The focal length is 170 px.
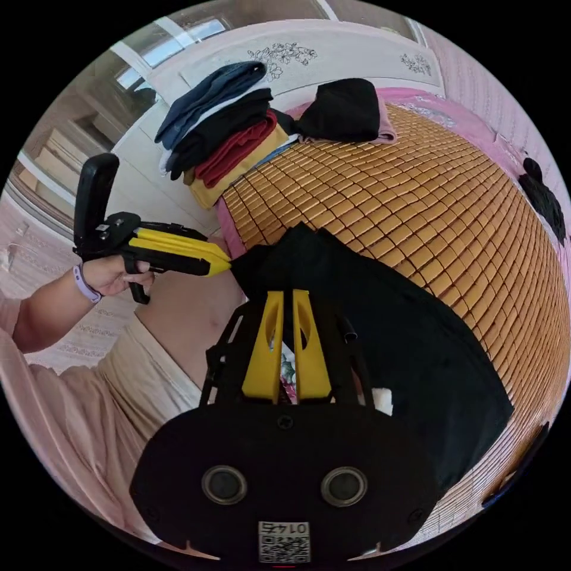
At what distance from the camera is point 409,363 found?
15.5 centimetres

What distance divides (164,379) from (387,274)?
0.343 meters

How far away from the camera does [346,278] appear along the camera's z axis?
0.207 m

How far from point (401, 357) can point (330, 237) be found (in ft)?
0.620

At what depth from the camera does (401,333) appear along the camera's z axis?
0.554ft

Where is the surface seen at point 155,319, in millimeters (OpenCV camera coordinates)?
(-199, 42, 208)

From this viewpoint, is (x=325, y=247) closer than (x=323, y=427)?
No

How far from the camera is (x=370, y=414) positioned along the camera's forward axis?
4.4 centimetres

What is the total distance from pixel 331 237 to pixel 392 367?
0.194 meters

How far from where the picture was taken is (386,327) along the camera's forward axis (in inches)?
6.99

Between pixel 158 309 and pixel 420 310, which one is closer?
pixel 420 310

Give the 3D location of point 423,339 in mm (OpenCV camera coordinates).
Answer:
(169, 58, 157)

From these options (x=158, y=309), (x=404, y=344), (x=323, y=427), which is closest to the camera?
(x=323, y=427)

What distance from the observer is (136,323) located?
187mm

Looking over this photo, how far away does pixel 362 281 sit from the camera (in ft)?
0.654

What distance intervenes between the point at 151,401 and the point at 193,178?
56.5 cm

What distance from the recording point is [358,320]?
190 millimetres

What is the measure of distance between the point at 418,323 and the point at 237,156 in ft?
1.661

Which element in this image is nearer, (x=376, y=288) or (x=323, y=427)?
(x=323, y=427)

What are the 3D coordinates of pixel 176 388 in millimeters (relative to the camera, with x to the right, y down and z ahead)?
(-163, 144, 193)

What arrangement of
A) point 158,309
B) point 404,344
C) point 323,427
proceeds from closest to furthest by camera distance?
point 323,427 → point 404,344 → point 158,309

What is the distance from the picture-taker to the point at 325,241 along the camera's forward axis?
23.2 cm

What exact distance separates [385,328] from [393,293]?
1.77 inches
